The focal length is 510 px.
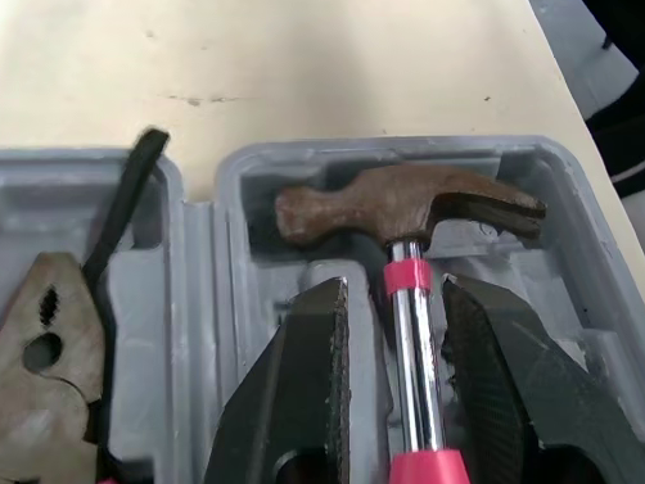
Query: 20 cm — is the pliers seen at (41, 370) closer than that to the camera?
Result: yes
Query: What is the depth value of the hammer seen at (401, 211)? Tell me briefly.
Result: 13.1 cm from the camera.
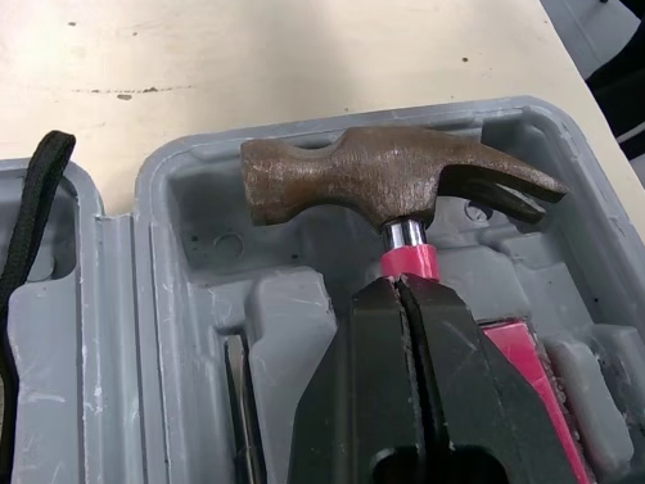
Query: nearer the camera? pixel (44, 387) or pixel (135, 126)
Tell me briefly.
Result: Pixel (44, 387), I think.
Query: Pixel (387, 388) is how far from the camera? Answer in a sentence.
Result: It's 6.6 cm away.
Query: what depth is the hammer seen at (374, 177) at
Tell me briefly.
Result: Depth: 11.4 cm.
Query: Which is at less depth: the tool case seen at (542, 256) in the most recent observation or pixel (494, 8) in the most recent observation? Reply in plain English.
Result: Looks like the tool case seen at (542, 256) in the most recent observation.
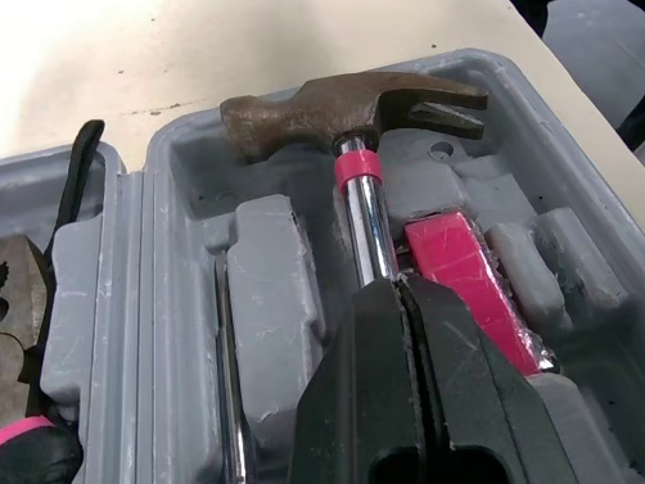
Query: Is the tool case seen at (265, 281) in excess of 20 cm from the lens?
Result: no
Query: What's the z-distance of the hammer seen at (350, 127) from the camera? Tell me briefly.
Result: Estimated at 13.8 cm.
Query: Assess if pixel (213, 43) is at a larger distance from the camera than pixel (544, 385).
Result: yes
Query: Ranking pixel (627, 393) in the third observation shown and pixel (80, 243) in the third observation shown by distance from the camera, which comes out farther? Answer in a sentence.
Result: The more distant is pixel (80, 243) in the third observation shown.
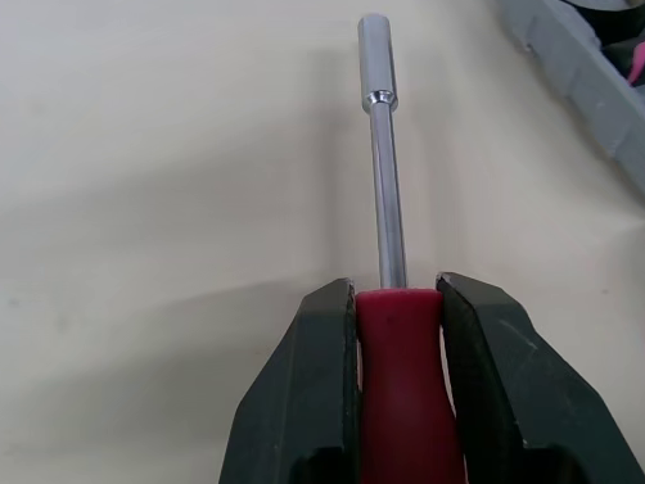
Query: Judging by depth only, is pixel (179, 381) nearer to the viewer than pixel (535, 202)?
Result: yes
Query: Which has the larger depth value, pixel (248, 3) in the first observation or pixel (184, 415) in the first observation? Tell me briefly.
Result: Pixel (248, 3) in the first observation, by depth.
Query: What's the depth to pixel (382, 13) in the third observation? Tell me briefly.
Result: About 22.3 cm.
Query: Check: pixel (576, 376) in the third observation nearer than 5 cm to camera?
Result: no
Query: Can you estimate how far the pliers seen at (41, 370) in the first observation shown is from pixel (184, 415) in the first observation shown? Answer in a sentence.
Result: They're about 3.5 cm apart.
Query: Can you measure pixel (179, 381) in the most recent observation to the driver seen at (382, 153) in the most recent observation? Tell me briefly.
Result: Roughly 6.8 cm in a straight line.
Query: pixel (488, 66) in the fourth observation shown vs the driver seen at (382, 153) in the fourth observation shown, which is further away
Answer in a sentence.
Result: Pixel (488, 66) in the fourth observation shown is further.
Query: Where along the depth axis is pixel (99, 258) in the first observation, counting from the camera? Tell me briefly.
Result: Depth: 13.9 cm.
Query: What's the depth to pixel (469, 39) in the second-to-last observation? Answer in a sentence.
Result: I'd say 20.3 cm.
